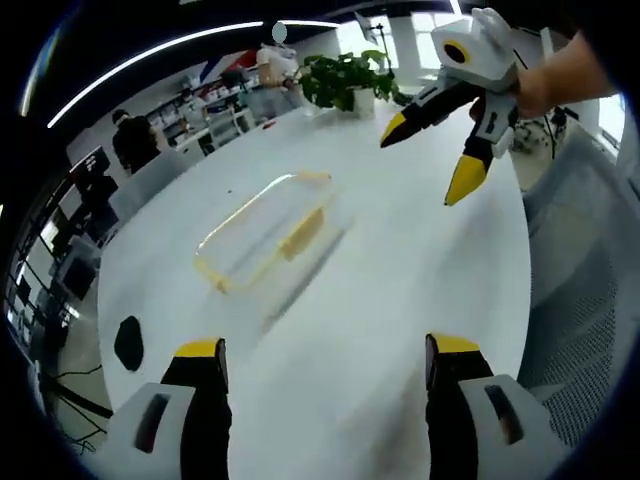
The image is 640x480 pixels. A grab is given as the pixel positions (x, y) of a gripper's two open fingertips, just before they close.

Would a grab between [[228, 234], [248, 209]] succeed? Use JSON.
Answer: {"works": true}

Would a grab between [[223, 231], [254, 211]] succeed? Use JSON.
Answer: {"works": false, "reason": "finger_hits_object"}

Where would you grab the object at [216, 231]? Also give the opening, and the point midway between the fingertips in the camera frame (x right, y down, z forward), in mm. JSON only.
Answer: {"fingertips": [[196, 261], [227, 225]], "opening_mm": 89, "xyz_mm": [-195, 4, 330]}

